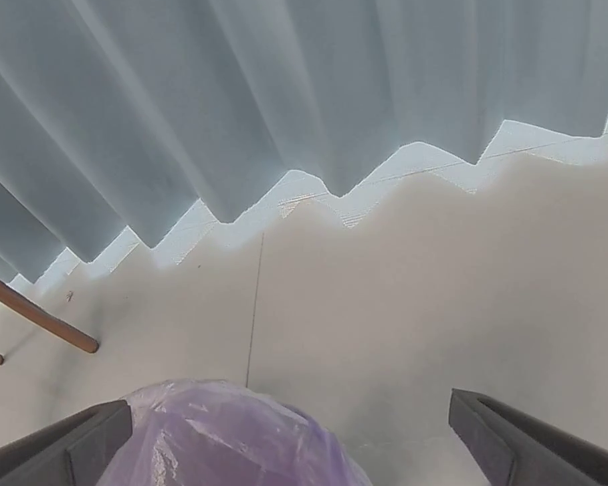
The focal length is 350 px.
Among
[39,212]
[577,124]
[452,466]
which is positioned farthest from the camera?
[39,212]

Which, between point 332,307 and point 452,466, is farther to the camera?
point 332,307

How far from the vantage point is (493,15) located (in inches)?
14.01

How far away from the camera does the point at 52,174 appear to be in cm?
54.5

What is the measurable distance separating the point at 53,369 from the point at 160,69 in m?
0.565

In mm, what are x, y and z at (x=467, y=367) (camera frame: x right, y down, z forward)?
(176, 133, 344)

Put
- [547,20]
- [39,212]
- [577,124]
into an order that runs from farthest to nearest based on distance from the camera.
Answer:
[39,212]
[577,124]
[547,20]

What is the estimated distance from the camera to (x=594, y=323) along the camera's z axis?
31.5 centimetres

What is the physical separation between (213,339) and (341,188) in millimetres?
300

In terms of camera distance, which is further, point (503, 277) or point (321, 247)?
point (321, 247)

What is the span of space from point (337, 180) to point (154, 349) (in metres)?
0.390

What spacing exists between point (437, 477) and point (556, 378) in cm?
15.8

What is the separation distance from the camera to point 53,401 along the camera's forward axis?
0.500 m

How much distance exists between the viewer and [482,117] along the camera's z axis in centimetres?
46.5

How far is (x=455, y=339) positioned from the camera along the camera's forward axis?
0.364 m

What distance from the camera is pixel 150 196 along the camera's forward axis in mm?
593

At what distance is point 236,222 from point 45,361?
472mm

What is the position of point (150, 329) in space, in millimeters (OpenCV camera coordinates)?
(-250, 142, 530)

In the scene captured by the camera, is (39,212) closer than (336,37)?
No

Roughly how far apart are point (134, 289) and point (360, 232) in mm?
419

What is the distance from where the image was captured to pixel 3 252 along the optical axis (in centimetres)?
57.5

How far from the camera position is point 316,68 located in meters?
0.416

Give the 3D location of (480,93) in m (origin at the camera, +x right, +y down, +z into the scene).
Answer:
(0.249, -0.208, 0.436)
